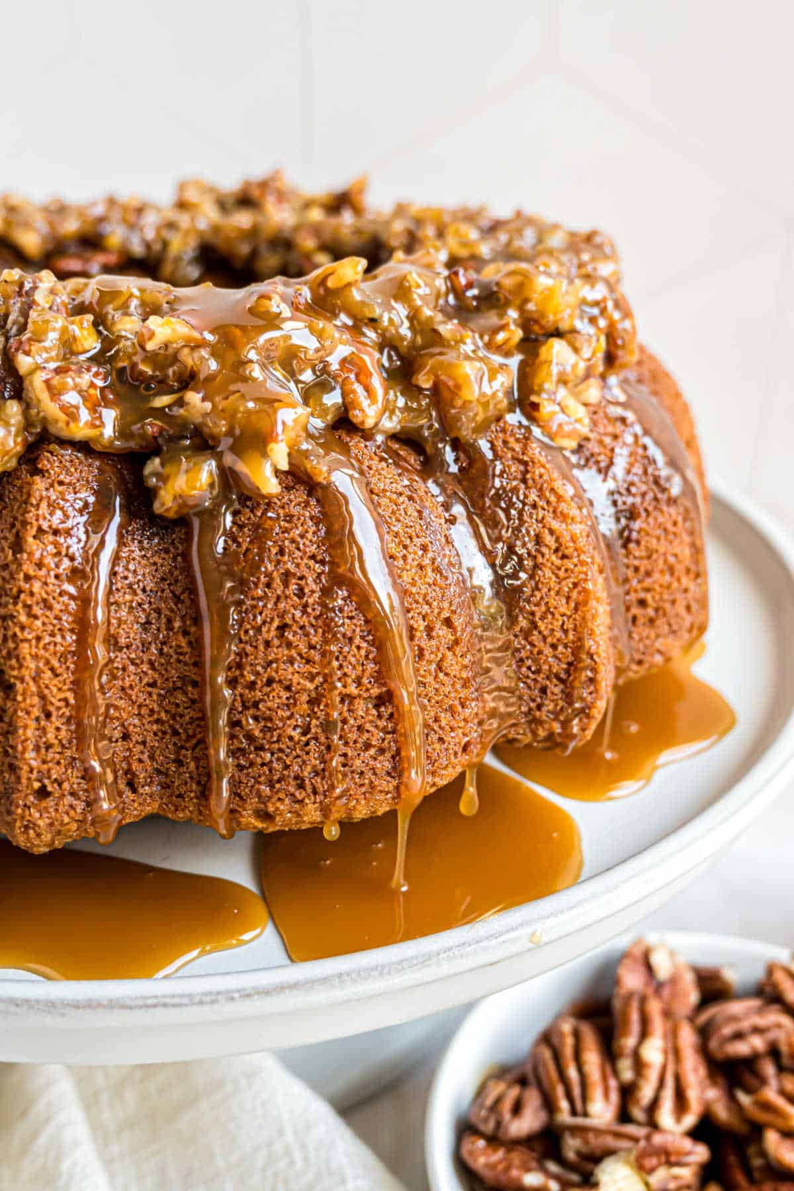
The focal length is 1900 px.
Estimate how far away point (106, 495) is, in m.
0.30
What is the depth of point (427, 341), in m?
0.31
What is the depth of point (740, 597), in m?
0.40
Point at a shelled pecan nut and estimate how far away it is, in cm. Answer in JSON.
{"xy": [658, 1064], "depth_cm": 37.1}
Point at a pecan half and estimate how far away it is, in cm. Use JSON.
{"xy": [626, 1140], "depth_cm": 36.1}
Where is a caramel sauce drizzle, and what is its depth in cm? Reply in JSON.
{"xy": [381, 613], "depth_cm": 30.3}
